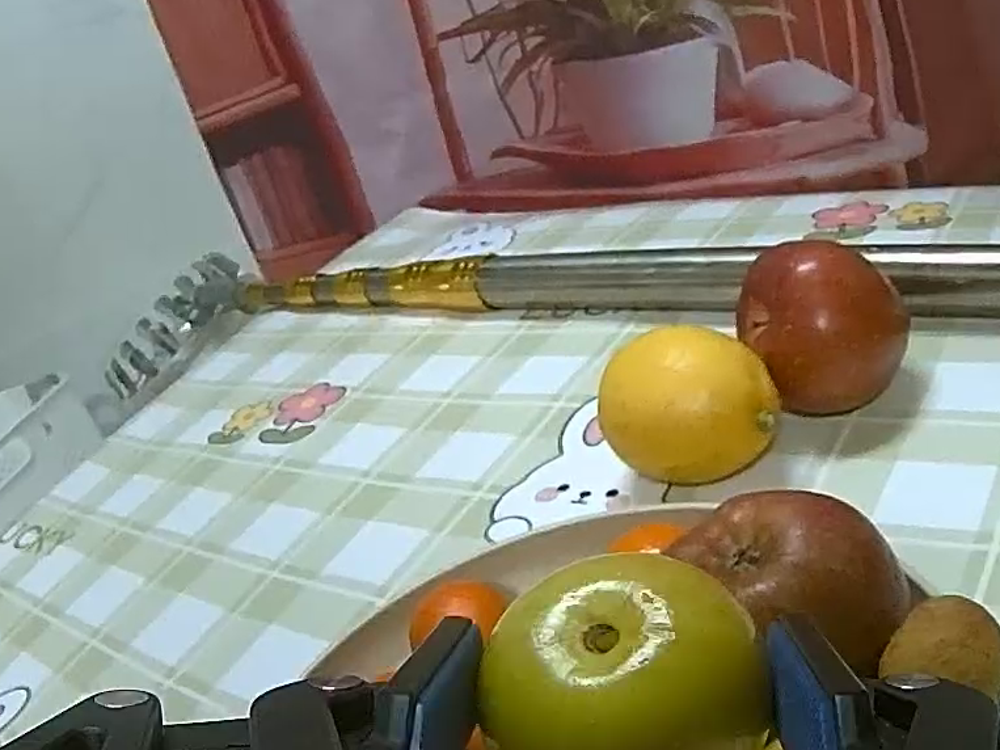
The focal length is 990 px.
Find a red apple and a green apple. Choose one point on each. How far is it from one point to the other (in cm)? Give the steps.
Red apple: pixel (818, 311), depth ≈ 32.8 cm
Green apple: pixel (621, 678), depth ≈ 12.3 cm
Offset in the image plane ≈ 9.4 cm
Depth offset = 32.8 − 12.3 = 20.5 cm
Straight-line distance = √(offset in the image plane² + depth offset²) = √(9.4² + 20.5²) = 22.6 cm
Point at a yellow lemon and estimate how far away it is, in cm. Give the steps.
Position in the image: (687, 405)
Edges: (599, 405), (779, 405)
Apparent span = 779 − 599 = 180 px
Actual span ≈ 6.0 cm
Depth = focal length × actual span / apparent span = 990 × 6.0 / 180 = 33.0 cm
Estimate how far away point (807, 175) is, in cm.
75.3
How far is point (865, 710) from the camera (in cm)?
10.4
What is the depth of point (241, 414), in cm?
51.4
